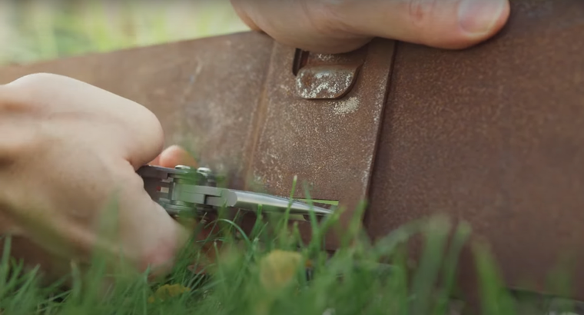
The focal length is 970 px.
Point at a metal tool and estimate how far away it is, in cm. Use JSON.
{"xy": [210, 196], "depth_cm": 34.6}
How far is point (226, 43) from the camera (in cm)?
45.5
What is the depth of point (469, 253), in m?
0.323
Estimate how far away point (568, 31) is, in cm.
31.5
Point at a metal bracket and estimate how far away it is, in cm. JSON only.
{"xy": [324, 74], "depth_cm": 37.8}
